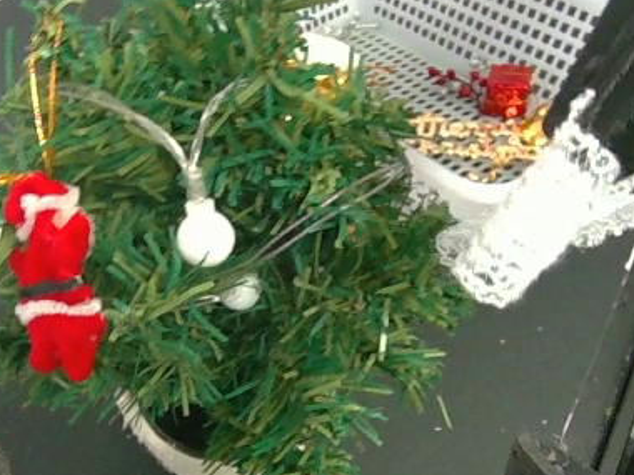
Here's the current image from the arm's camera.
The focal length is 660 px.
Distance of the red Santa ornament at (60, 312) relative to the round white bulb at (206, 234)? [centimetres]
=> 4.4 cm.
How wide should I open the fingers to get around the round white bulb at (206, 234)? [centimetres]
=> 1.5 cm.
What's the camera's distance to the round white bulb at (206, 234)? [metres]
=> 0.169 m.
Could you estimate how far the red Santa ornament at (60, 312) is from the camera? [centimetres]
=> 17.2 cm.
